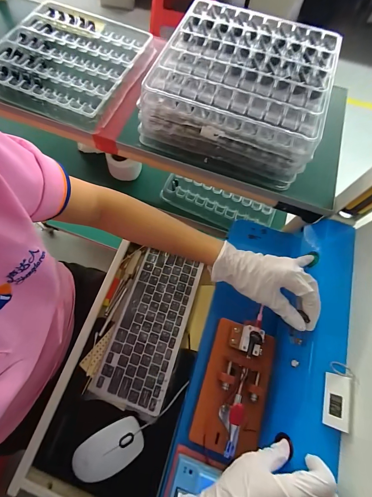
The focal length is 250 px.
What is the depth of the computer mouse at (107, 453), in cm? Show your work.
Edges: (73, 473), (142, 430)
Physical span ≈ 12.0 cm
Span in pixels = √((142 − 73)² + (473 − 430)²) = 81 px
Depth = focal length × physical span / span in pixels = 250 × 12.0 / 81 = 37.0 cm
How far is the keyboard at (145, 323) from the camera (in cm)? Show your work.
Edges: (171, 256), (121, 409)
Physical span ≈ 29.5 cm
Span in pixels = √((171 − 121)² + (409 − 256)²) = 161 px
Depth = focal length × physical span / span in pixels = 250 × 29.5 / 161 = 45.8 cm
